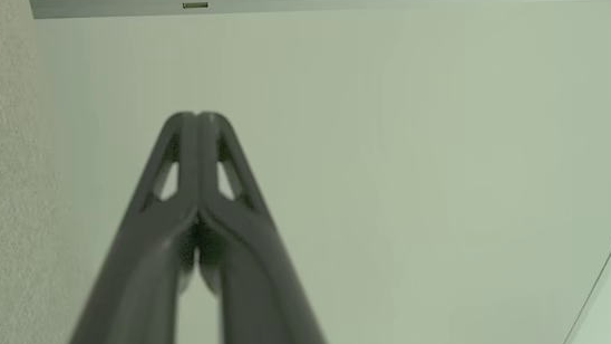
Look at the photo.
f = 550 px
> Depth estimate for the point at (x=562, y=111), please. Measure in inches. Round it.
It's 37 inches away.
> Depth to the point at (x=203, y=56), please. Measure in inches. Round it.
The point at (x=203, y=56) sits about 31 inches away.
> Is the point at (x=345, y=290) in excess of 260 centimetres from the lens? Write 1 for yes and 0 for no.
0
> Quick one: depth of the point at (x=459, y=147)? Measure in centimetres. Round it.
About 96 centimetres from the camera.
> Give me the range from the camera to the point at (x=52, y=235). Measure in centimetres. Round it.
Close to 43 centimetres.
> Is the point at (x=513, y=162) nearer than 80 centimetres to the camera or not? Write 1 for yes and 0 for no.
0
